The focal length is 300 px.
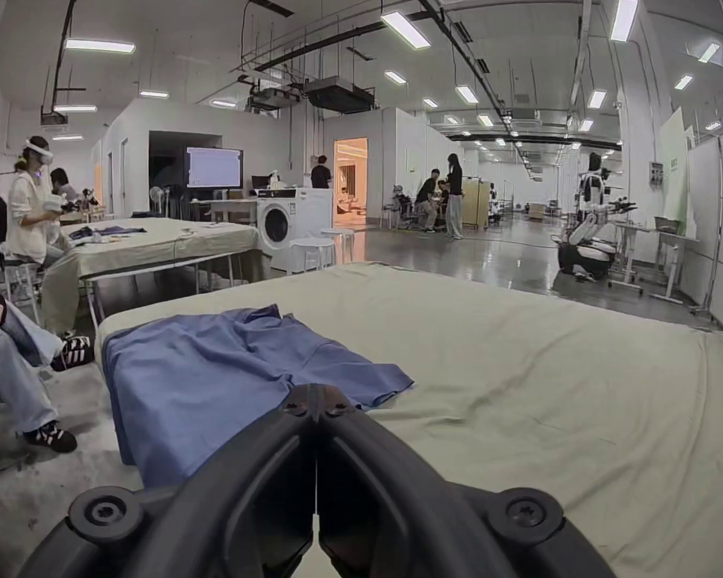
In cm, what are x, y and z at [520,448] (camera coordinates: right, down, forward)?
(22.3, 21.9, 35.1)

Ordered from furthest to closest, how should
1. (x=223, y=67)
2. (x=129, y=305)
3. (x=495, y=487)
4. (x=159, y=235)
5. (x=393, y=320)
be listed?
(x=223, y=67), (x=129, y=305), (x=159, y=235), (x=393, y=320), (x=495, y=487)

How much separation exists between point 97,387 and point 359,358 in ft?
4.023

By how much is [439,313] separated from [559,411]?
464mm

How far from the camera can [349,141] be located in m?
7.586

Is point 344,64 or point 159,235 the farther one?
point 344,64

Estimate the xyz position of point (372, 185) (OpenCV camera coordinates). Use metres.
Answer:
(0.329, -2.627, 7.493)

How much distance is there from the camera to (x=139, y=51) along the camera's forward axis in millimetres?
4559

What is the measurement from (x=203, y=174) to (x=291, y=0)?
14.125 feet

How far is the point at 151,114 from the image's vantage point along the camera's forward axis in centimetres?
474.0

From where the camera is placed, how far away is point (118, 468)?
0.622 metres

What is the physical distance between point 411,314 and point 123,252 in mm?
1350

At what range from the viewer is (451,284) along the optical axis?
114.5cm

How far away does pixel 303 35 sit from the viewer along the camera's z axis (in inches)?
222.49

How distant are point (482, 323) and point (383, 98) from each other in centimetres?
933.1

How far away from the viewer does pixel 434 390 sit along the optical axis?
0.490 m

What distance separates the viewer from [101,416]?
80.7cm

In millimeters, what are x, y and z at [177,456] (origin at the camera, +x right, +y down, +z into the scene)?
(-217, 215, 295)

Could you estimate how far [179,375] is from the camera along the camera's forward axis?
437 millimetres

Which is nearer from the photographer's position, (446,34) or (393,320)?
(393,320)

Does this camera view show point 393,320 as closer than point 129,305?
Yes

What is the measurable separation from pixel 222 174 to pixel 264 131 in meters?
2.307

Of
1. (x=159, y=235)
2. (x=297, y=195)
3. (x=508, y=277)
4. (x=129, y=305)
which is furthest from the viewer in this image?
(x=508, y=277)
